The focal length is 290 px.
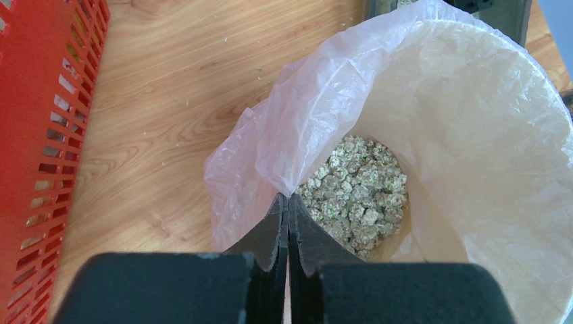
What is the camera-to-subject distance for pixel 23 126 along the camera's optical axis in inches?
7.92

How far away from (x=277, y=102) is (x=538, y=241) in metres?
0.229

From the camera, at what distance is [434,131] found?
0.296 m

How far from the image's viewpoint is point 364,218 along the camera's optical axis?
0.361 metres

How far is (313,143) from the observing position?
0.146 m

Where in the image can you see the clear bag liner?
(432, 101)

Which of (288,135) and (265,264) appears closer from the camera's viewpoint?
(265,264)

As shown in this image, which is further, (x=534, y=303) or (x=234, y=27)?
(x=234, y=27)

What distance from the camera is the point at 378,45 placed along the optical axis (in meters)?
0.157

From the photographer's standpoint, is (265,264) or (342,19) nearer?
(265,264)

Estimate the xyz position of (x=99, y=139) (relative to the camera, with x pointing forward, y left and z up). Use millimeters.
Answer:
(344, 228, 30)

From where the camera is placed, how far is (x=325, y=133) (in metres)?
0.152

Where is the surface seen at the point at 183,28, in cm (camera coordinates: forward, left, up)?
(37.7, 14.1, 17.8)

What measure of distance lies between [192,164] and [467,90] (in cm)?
30.6

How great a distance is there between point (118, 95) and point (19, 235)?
190 millimetres

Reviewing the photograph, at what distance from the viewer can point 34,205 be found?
0.241 metres

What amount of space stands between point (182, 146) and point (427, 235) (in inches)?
12.18

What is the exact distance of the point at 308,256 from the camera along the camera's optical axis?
0.073 meters
